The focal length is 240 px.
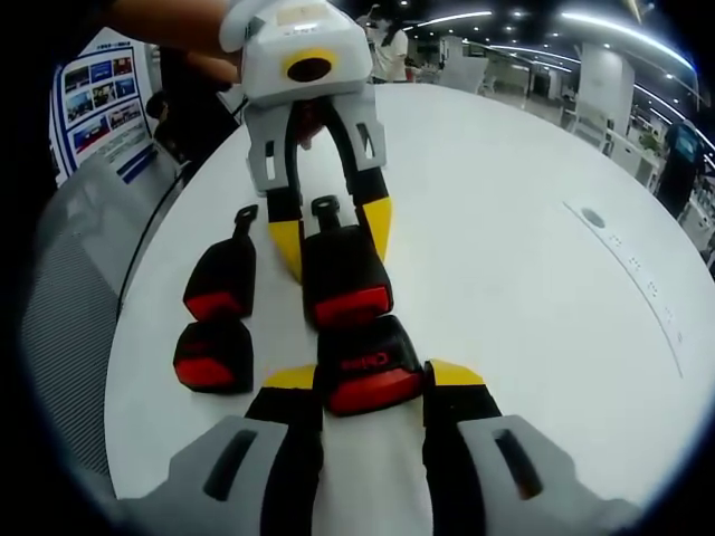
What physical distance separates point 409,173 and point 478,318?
0.680ft

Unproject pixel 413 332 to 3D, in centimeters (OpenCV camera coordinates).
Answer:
(3.0, 4.3, 13.8)

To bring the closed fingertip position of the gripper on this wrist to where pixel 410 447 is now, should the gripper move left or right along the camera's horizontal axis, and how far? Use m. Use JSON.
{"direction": "right", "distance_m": 0.019}

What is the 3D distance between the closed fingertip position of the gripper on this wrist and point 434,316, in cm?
5.1

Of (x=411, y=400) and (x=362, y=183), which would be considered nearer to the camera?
(x=411, y=400)

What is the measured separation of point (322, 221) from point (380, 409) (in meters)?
0.159

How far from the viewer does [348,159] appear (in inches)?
6.14

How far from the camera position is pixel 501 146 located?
361 mm

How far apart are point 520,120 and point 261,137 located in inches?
33.10

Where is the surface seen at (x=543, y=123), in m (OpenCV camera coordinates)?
(0.687, -0.533, 0.592)

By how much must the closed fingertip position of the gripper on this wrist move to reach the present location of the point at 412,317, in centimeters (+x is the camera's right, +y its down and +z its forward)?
(2.6, -2.6, 2.0)

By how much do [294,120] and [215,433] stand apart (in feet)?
0.592

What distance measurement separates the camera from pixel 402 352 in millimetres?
107

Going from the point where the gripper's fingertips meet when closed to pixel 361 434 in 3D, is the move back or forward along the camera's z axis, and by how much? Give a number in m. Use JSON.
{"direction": "back", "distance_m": 0.028}

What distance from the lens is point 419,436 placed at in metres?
0.094

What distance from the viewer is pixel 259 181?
0.144 metres

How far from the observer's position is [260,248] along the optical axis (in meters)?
0.204

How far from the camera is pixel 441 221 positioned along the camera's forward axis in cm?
20.9

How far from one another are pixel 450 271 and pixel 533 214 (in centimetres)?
14.4

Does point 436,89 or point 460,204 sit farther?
point 436,89

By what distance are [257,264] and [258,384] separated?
0.349 ft

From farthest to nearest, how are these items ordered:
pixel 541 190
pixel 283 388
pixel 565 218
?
pixel 541 190 → pixel 565 218 → pixel 283 388

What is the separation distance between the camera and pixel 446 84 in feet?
3.815

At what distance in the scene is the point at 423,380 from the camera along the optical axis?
0.328 feet

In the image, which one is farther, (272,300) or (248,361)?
(272,300)

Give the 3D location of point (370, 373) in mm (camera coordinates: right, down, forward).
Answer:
(2, 51, 99)

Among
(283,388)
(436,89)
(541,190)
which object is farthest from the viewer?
(436,89)
